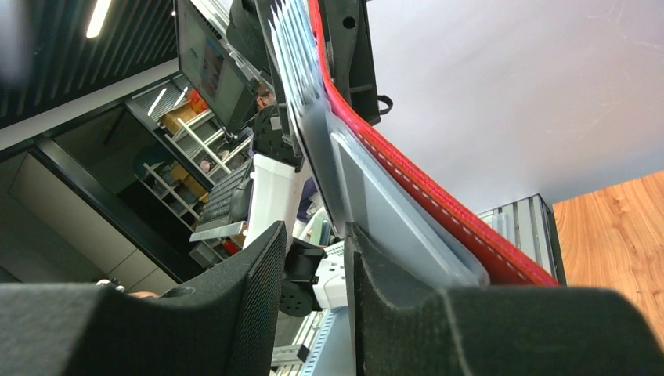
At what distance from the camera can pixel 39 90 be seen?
3.139 meters

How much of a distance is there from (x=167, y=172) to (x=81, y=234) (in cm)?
114.4

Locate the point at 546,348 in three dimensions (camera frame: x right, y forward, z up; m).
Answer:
(0.020, 0.031, -0.015)

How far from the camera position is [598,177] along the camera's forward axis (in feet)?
1.897

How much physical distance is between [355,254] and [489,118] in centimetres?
58.3

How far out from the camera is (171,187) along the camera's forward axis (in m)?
4.336

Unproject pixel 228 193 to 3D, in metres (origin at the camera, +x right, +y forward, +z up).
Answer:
(-0.211, 0.708, -0.017)

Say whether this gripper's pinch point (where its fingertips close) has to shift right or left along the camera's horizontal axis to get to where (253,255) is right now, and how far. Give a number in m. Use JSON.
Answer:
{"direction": "left", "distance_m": 0.017}

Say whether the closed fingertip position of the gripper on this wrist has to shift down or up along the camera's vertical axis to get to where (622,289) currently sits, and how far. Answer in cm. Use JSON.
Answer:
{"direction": "down", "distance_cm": 10.9}

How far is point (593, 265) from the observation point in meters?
0.462

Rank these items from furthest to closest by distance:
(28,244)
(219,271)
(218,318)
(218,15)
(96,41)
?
(28,244), (96,41), (218,15), (219,271), (218,318)

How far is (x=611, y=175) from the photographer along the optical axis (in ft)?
1.860

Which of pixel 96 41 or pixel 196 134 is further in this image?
pixel 196 134

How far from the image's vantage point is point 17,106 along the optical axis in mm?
3065

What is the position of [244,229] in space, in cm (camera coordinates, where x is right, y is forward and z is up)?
(-13.7, 54.8, -7.0)

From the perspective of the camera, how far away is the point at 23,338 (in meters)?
0.031

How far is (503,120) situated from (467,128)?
0.200ft

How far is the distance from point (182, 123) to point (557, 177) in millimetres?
4226

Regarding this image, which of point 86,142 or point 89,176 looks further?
point 86,142

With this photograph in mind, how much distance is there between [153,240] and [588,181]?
4.189 metres

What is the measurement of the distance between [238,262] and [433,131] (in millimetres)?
615

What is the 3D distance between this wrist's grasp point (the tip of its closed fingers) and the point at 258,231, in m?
0.285

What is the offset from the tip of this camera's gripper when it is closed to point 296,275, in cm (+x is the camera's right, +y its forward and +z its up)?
(-3.9, 31.8, -10.4)

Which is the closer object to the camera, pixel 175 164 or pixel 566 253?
pixel 566 253

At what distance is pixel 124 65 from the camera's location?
3993mm

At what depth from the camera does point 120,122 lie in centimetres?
432.0

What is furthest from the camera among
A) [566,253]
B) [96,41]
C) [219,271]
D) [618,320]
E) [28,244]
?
[28,244]
